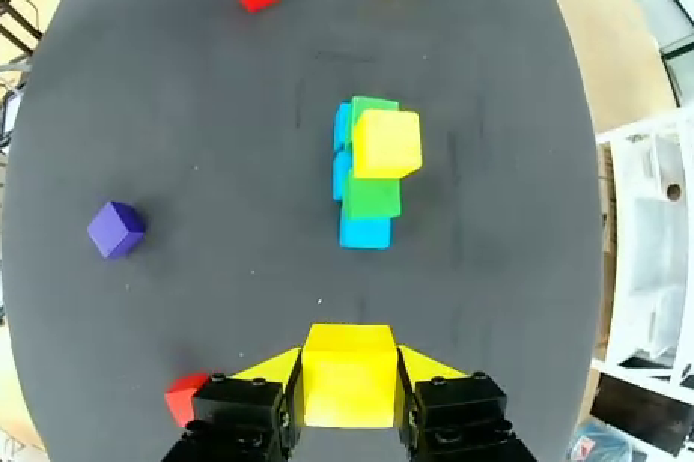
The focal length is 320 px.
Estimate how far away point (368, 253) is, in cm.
23.8
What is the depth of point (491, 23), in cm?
26.6
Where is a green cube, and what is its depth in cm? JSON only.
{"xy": [369, 197], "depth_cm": 17.7}
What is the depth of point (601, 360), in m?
1.120
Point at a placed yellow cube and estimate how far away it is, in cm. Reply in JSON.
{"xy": [386, 137], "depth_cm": 15.0}
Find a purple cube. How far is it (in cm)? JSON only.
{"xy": [118, 227], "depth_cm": 17.5}
